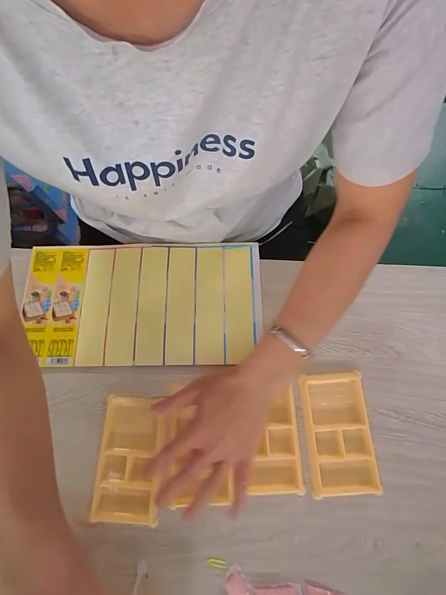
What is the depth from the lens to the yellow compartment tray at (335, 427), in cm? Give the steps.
Edges: (331, 373), (348, 495)
Real size across the line of sight ≈ 14.8 cm
Size in the image = √((348 - 331)² + (495 - 373)²) = 123 px
Focal length ≈ 290 px
Distance from the camera = focal length × real size / size in the image = 290 × 14.8 / 123 = 34.9 cm
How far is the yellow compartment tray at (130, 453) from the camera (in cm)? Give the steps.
Edges: (131, 397), (123, 523)
Real size across the line of sight ≈ 15.3 cm
Size in the image = √((131 - 123)² + (523 - 397)²) = 126 px
Distance from the camera = focal length × real size / size in the image = 290 × 15.3 / 126 = 35.2 cm
